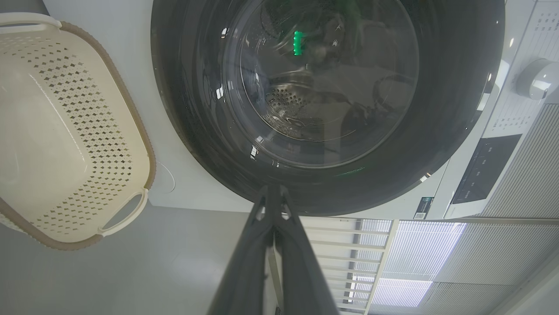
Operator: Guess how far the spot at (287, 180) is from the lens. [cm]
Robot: 41.3
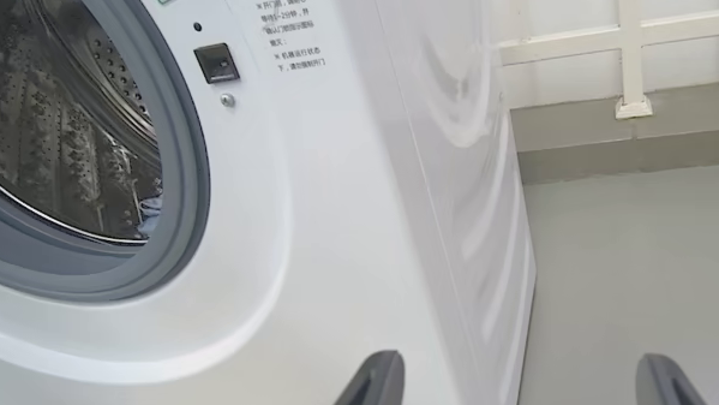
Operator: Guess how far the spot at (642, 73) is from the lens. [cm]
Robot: 122.0
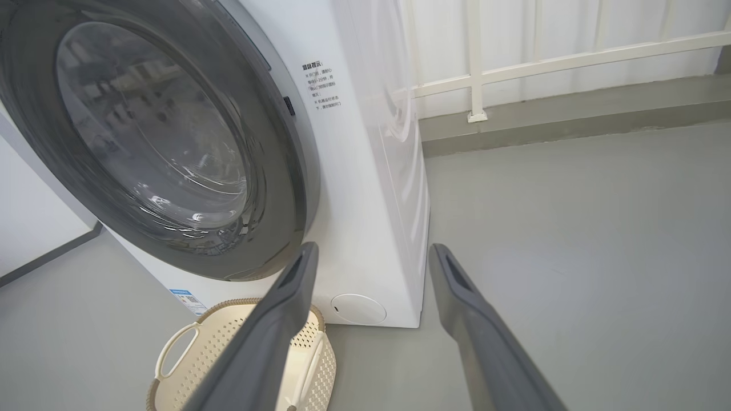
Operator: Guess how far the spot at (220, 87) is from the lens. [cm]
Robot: 28.3
